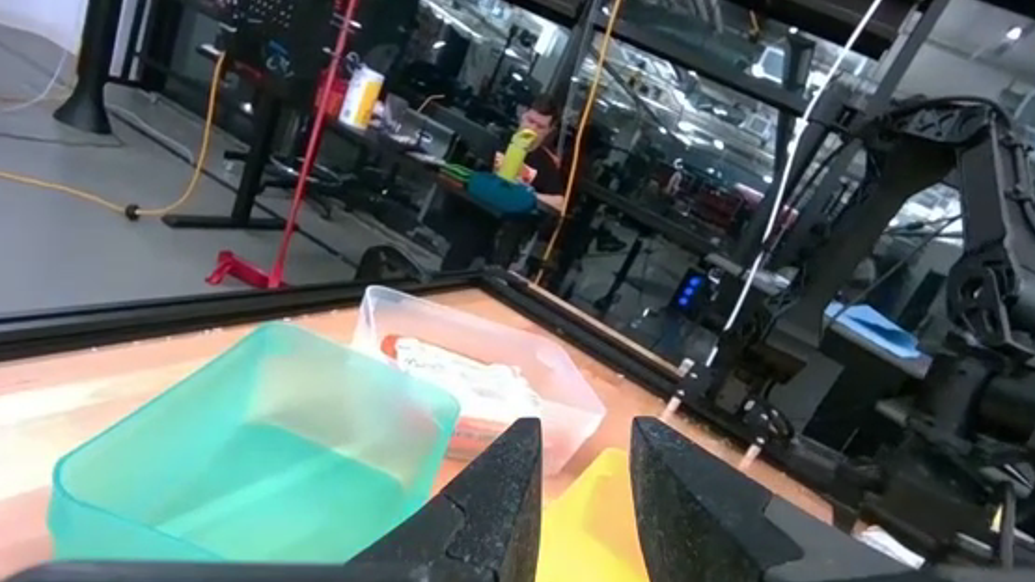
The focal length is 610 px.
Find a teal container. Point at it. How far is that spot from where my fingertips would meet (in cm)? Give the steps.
Where the fingertips would meet: at (583, 440), depth ≈ 11.0 cm
Teal container: at (271, 465), depth ≈ 35.0 cm
Forward = object depth − fingertip depth = 35.0 − 11.0 = 24.0 cm
Right of the fingertips ≈ -15.9 cm
Down from the fingertips ≈ 5.7 cm
Total distance = √(forward² + right² + down²) = √(24.0² + (-15.9)² + 5.7²) = 29.3 cm
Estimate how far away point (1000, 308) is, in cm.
43.4
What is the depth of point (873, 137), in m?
0.641
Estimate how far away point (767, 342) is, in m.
0.695
